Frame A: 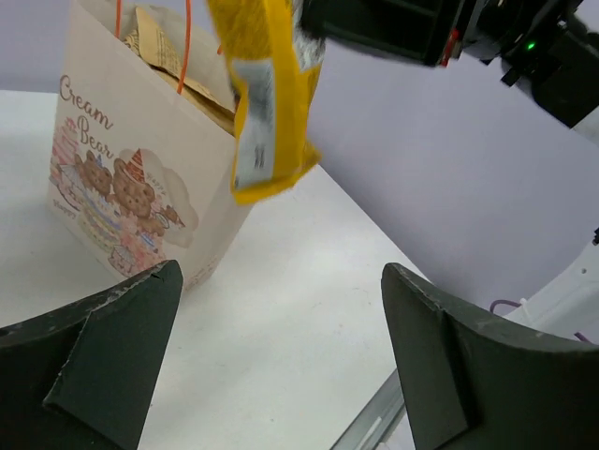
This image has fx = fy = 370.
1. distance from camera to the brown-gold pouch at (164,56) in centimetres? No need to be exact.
38 cm.
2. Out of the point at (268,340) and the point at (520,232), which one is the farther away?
The point at (520,232).
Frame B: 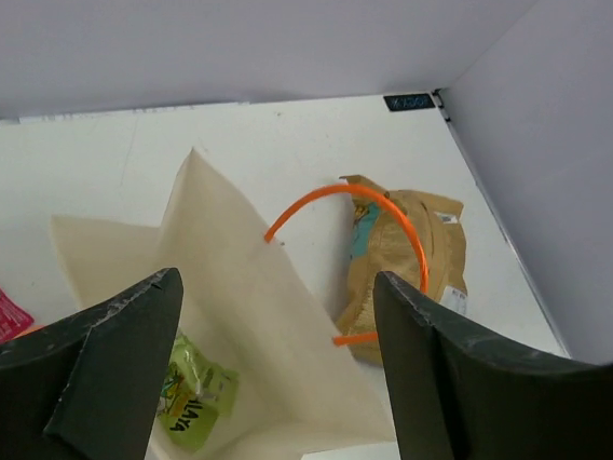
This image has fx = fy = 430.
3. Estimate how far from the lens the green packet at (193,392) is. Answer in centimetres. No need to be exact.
42 cm.
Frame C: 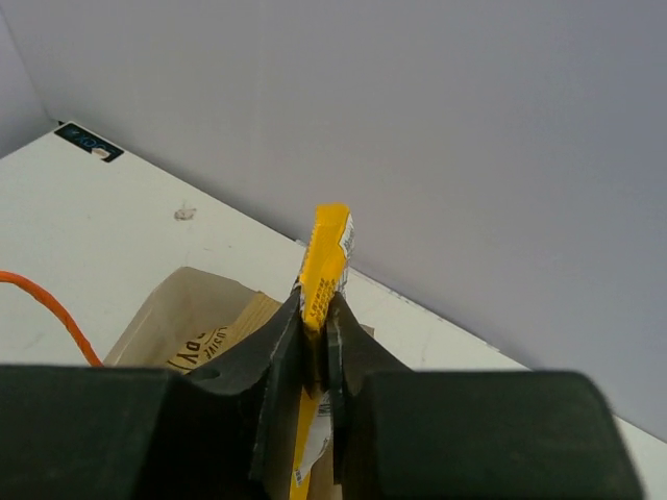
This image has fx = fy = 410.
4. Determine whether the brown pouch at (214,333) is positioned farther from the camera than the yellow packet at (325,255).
Yes.
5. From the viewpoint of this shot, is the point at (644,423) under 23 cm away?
No.
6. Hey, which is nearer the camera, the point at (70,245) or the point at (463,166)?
The point at (463,166).
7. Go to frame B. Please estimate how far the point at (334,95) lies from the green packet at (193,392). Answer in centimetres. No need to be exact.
49 cm.
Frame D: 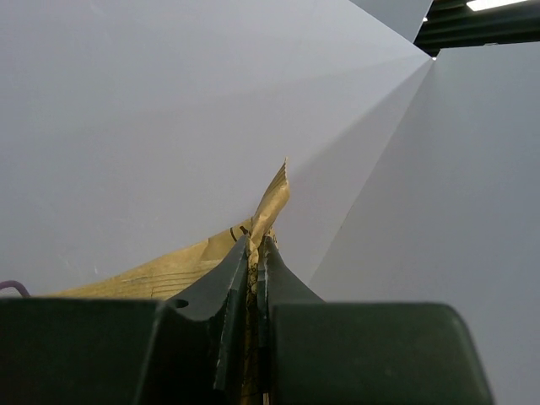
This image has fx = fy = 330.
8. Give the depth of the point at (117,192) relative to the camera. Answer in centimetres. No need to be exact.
68 cm.
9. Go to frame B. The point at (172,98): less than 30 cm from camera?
No.
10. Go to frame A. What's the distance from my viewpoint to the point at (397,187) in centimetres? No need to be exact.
89 cm.
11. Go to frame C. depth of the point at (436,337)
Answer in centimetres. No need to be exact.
54 cm.
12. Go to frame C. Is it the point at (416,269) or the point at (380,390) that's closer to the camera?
The point at (380,390).
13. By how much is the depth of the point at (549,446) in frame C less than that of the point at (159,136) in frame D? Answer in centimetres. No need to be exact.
63 cm.
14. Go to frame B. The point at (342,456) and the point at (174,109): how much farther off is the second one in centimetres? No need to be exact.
9 cm.
